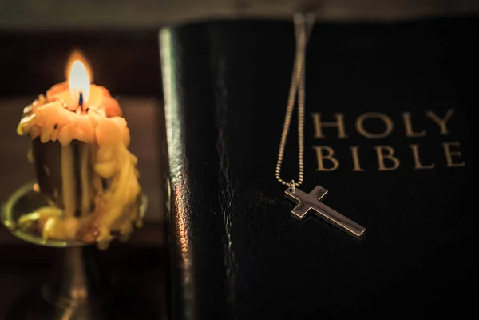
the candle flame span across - 0.4 inches.
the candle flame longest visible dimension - 0.9 inches.
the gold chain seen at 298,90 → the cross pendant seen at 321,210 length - 3.8 inches.
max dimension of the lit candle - 3.4 inches.
